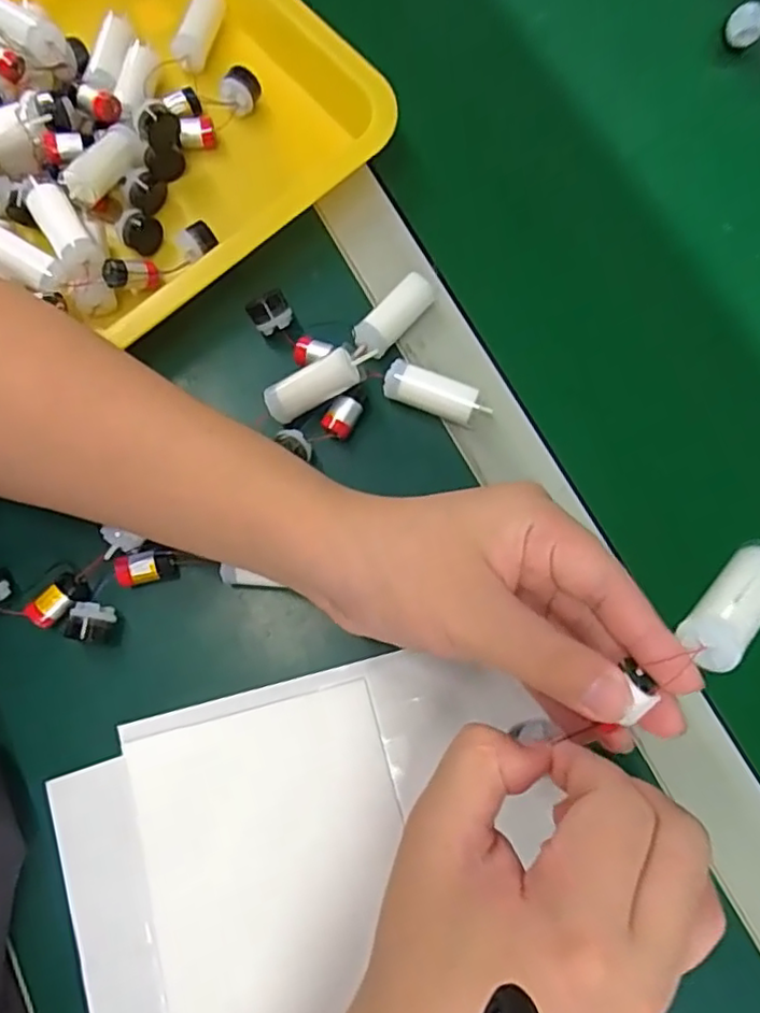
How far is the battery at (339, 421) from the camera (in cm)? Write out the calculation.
Opposite edges: (353, 397), (330, 437)
Real size ≈ 2.5 cm
Size in the image = √((353 − 330)² + (437 − 397)²) = 46 px
Focal length ≈ 660 px
Distance = focal length × real size / size in the image = 660 × 2.5 / 46 = 35.9 cm
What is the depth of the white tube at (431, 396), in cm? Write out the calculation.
Opposite edges: (385, 373), (491, 414)
Real size ≈ 6.0 cm
Size in the image = √((491 − 385)² + (414 − 373)²) = 114 px
Distance = focal length × real size / size in the image = 660 × 6.0 / 114 = 34.7 cm
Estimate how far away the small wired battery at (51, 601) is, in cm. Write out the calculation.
Opposite edges: (31, 623), (78, 581)
Real size ≈ 3.1 cm
Size in the image = √((78 − 31)² + (623 − 581)²) = 63 px
Distance = focal length × real size / size in the image = 660 × 3.1 / 63 = 32.5 cm
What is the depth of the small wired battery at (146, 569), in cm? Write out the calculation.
Opposite edges: (114, 575), (177, 562)
Real size ≈ 3.2 cm
Size in the image = √((177 − 114)² + (575 − 562)²) = 64 px
Distance = focal length × real size / size in the image = 660 × 3.2 / 64 = 33.0 cm
